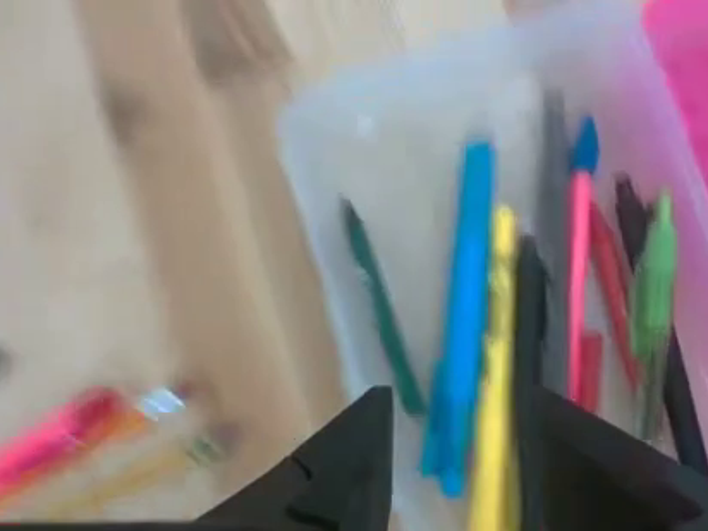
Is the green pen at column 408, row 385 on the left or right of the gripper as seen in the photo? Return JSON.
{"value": "left"}
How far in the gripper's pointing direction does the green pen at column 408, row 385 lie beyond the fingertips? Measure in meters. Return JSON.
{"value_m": 0.094}
